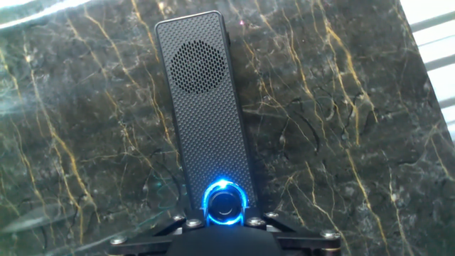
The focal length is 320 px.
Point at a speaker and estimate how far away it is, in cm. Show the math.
Position in the image: (192, 35)
Endpoints: (188, 16), (221, 179)
Size in the image = √((221 - 188)² + (179 - 16)²) = 166 px
Real size ≈ 12.0 cm
Depth = focal length × real size / size in the image = 320 × 12.0 / 166 = 23.1 cm
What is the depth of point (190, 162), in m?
0.235
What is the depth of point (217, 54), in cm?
22.9
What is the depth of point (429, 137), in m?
0.313
